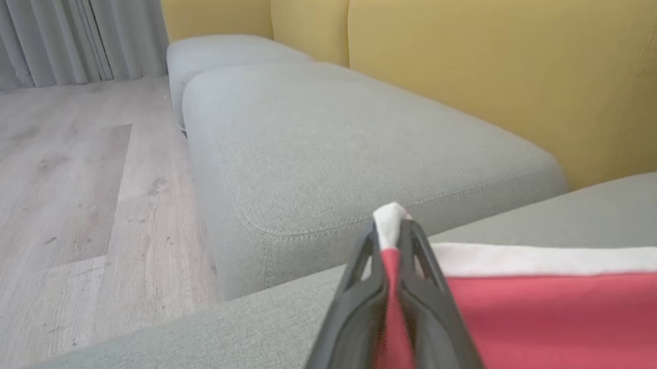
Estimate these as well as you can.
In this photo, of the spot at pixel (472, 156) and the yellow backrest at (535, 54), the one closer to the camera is the spot at pixel (472, 156).
